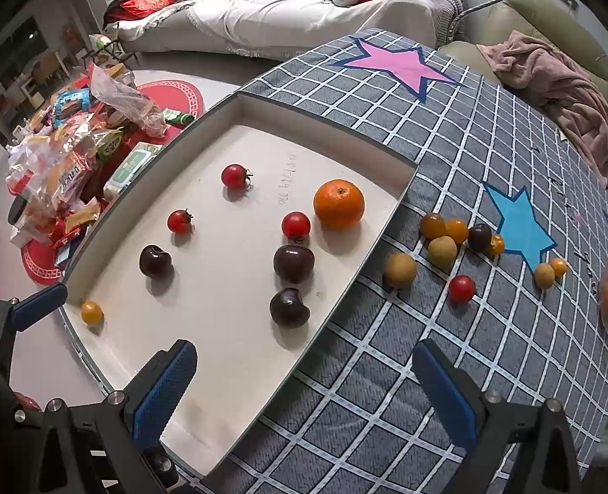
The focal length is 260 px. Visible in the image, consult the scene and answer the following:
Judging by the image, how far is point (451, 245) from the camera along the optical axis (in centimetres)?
18.2

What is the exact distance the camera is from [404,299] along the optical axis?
0.187 meters

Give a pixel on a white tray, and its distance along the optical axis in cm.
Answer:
(210,423), 14.8 cm

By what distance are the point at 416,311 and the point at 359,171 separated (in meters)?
0.135

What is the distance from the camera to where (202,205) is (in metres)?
0.220

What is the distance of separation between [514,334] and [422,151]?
0.694 feet

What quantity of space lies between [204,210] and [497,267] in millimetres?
279

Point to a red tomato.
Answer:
(461, 289)

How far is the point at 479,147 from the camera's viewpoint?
26.0 centimetres

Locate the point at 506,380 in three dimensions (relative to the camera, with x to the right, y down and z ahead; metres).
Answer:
(0.183, 0.114, 0.153)

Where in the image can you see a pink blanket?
(562, 92)

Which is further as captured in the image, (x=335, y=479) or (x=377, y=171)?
(x=377, y=171)

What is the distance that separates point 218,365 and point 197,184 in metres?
0.165

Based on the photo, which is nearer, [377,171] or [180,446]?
[180,446]

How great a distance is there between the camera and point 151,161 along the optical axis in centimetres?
20.6

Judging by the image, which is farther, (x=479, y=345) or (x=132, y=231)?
(x=132, y=231)

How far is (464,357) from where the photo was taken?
0.544 ft

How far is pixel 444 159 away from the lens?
245mm

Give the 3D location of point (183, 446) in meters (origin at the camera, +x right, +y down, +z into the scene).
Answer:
(-0.094, 0.150, 0.136)

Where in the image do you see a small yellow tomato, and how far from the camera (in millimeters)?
[91, 312], 167 millimeters

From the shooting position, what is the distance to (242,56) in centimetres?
131.1
